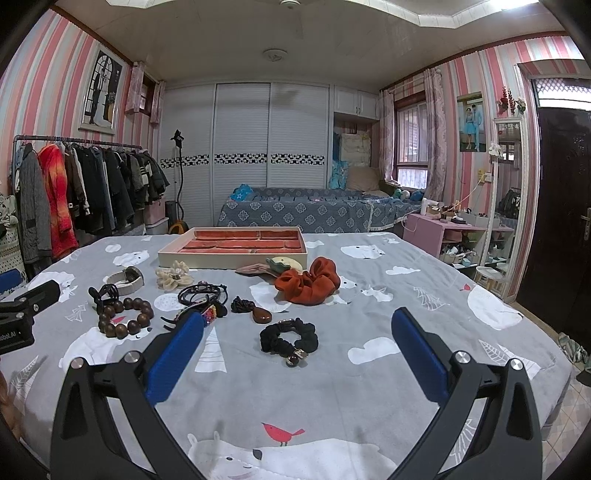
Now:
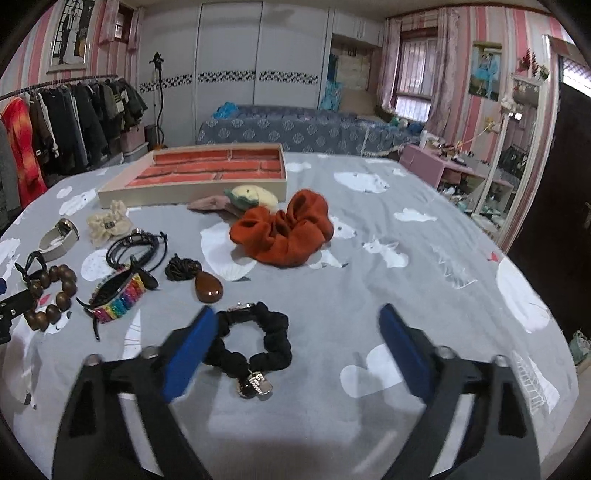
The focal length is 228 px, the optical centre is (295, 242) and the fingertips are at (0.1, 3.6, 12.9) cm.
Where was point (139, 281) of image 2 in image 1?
[214, 309]
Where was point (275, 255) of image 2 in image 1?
[303, 298]
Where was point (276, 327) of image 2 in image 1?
[309, 330]
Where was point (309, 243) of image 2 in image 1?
[325, 288]
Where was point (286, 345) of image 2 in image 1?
[315, 337]
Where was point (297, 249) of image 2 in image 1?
[317, 293]
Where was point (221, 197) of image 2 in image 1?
[263, 264]
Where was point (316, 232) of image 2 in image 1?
[329, 282]
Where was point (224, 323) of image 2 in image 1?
[277, 329]
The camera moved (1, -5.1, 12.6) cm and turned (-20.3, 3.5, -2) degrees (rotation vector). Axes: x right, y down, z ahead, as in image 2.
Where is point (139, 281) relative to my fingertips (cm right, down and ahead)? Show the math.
Same point in image 1: (214, 309)
Lens distortion: too large to triangulate
Depth: about 16.7 cm
Right of the camera: about -14.0 cm
Down from the camera: about 3.5 cm
Offset = (right, down, depth) - fingertips = (-14.0, 3.5, 16.7) - (0.1, 3.6, 12.9) = (-14.1, -0.1, 3.8) cm
Between the fingers? no
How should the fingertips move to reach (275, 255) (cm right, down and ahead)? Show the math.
Same point in image 1: (303, 298)
Lens distortion: small
Without the rotation = (303, 298) rotated by (20.3, -3.5, 2) degrees = (288, 216)
Shift in y = 216 - 255 = -39 px
Pixels from centre = 216 - 242 = -26 px
Depth = (focal length * move down - pixels from centre * move ahead) / shift = (228 * (-5.1) - (-26) * 12.6) / (-39) = (-1162.8 - (-327.6)) / (-39) = -835.2 / (-39) = 21.4 cm
Right of the camera = (x - centre x) * depth / focal length = (275 - 295) * 21.4 / 228 = -1.9 cm
Down from the camera = (y - centre y) * depth / focal length = (255 - 242) * 21.4 / 228 = 1.2 cm
Offset = (right, down, depth) - fingertips = (-1.9, 1.2, 21.4) - (0.1, 3.6, 12.9) = (-2.0, -2.4, 8.5) cm
Between the fingers? no
